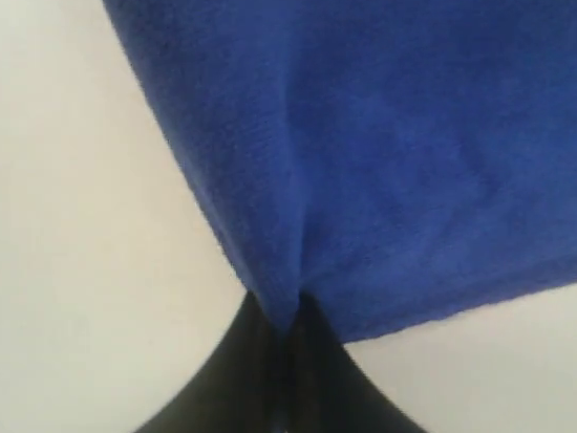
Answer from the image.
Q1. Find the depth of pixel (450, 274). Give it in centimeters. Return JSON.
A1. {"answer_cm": 14.3}

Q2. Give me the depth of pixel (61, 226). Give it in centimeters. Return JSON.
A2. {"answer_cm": 15.1}

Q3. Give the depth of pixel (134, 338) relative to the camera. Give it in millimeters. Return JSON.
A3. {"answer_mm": 157}

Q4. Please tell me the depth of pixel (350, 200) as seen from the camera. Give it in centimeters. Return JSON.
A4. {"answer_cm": 13.4}

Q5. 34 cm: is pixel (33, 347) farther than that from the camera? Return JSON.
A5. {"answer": false}

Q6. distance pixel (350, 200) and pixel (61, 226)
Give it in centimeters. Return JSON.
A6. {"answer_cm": 8.4}

